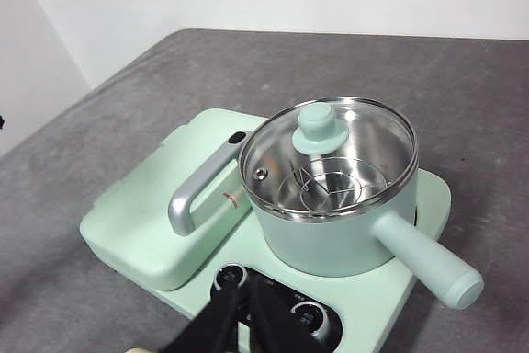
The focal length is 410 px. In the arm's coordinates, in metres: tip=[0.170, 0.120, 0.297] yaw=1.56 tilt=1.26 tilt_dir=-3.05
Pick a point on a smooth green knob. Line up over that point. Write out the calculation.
Smooth green knob: at (318, 125)
Spot straight below the gripper: below the picture
Gap right in the picture ≈ 0.036 m
Gap up in the picture ≈ 0.214 m
Picture right, in the arm's axes = (cos(yaw), sin(yaw)) = (cos(1.56), sin(1.56)) = (0.011, 1.000)
Picture up, in the arm's axes = (-sin(yaw), cos(yaw)) = (-1.000, 0.011)
Move = gap right × picture right + gap up × picture up = 0.036 × (0.011, 1.000) + 0.214 × (-1.000, 0.011) = (-0.214, 0.038) m
Goal = tip + move = (0.170, 0.120) + (-0.214, 0.038) = (-0.044, 0.158) m
Length of the move = √((-0.214)² + 0.038²) = 0.217 m
Lined up before the move (within 0.02 m)? 0.217 ≥ 0.02, so no
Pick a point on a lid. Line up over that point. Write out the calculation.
Lid: at (329, 157)
Spot straight below the gripper: below the picture
Gap right in the picture ≈ 0.040 m
Gap up in the picture ≈ 0.221 m
Picture right, in the arm's axes = (cos(yaw), sin(yaw)) = (cos(1.56), sin(1.56)) = (0.011, 1.000)
Picture up, in the arm's axes = (-sin(yaw), cos(yaw)) = (-1.000, 0.011)
Move = gap right × picture right + gap up × picture up = 0.040 × (0.011, 1.000) + 0.221 × (-1.000, 0.011) = (-0.221, 0.042) m
Goal = tip + move = (0.170, 0.120) + (-0.221, 0.042) = (-0.051, 0.162) m
Length of the move = √((-0.221)² + 0.042²) = 0.225 m
Lined up before the move (within 0.02 m)? 0.225 ≥ 0.02, so no
